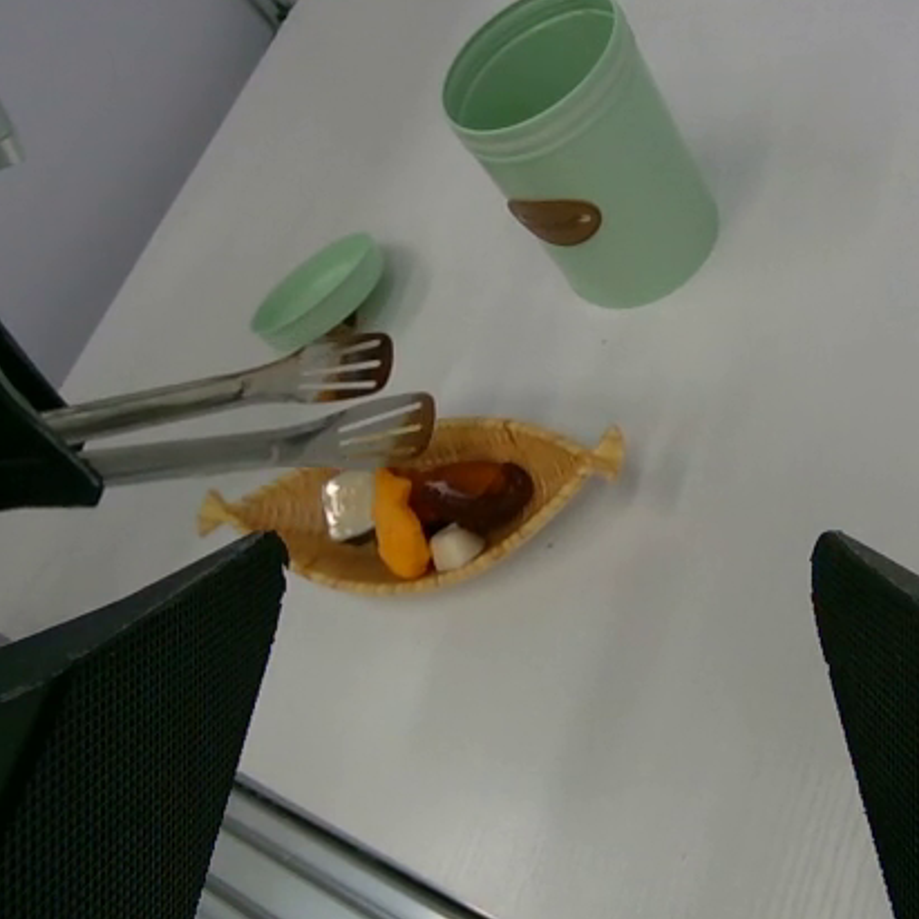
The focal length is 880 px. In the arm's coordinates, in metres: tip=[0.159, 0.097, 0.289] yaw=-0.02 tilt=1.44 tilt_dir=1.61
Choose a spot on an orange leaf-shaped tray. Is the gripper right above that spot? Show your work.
Orange leaf-shaped tray: at (287, 508)
Where the gripper would land: (840, 788)
Gap right in the image ~ -0.306 m
Gap up in the image ~ 0.182 m
Image right, in the arm's axes = (cos(yaw), sin(yaw)) = (cos(-0.02), sin(-0.02)) = (1.000, -0.020)
Image up, in the arm's axes = (-sin(yaw), cos(yaw)) = (0.020, 1.000)
Move = gap right * image right + gap up * image up = -0.306 * (1.000, -0.020) + 0.182 * (0.020, 1.000) = (-0.302, 0.188) m
Target = tip + move = (0.159, 0.097) + (-0.302, 0.188) = (-0.143, 0.285) m
Length of the move = sqrt((-0.302)**2 + 0.188**2) = 0.356 m
Lined up (within 0.02 m)? 0.356 >= 0.02, so no
